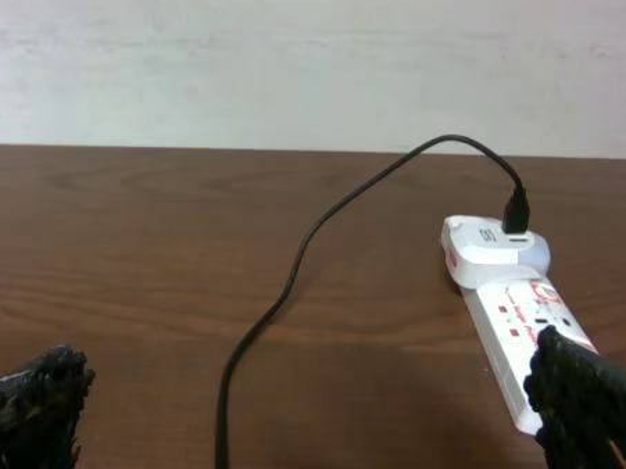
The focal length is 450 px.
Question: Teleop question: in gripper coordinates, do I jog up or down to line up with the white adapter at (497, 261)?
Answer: Down.

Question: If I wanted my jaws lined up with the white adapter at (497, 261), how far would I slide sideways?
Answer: Right by 5.7 inches.

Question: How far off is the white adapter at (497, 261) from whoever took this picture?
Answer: 12.8 inches.

